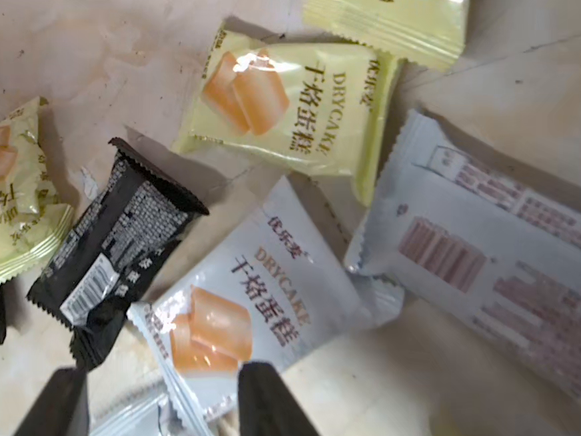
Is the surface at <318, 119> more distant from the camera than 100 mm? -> Yes
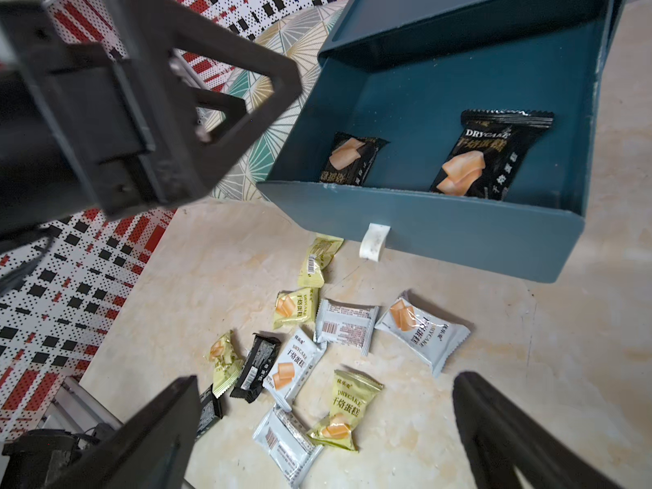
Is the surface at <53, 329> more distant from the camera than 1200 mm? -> No
